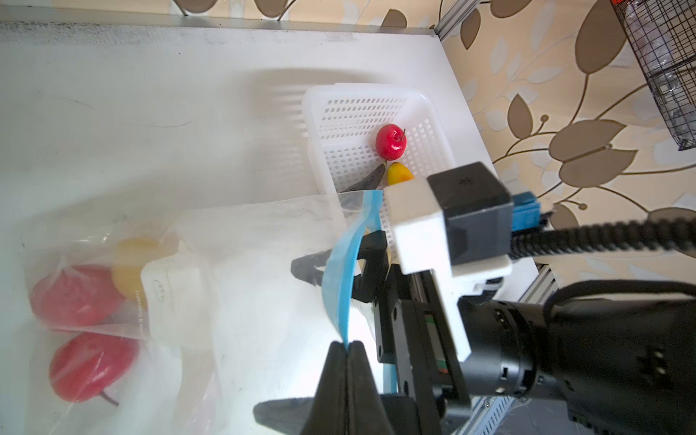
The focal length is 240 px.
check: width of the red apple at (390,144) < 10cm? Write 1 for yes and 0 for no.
1
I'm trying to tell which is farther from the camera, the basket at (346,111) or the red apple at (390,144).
the red apple
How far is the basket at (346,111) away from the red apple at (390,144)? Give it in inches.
4.1in
